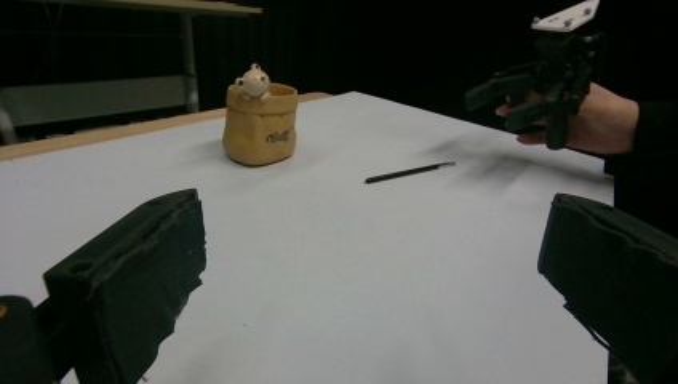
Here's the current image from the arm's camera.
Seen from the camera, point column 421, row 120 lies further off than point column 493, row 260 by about 34.8 cm.
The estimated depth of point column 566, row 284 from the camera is 8.2 cm.
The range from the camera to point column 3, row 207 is 27.4 cm.
